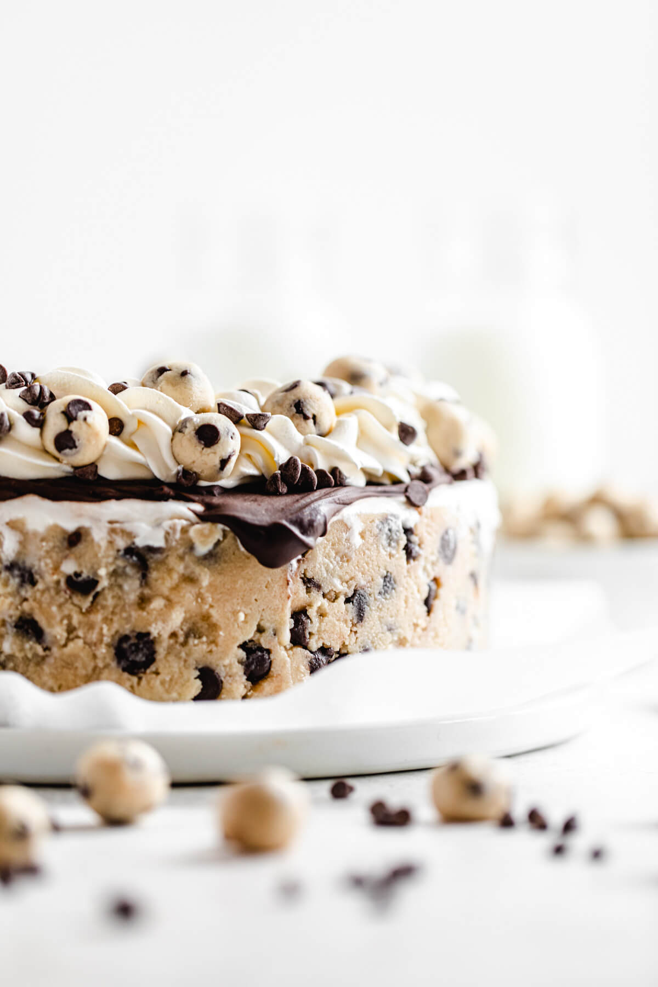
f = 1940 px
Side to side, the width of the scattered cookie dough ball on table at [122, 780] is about 2.0 centimeters.
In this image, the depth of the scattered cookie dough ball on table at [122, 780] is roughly 40.7 centimeters.
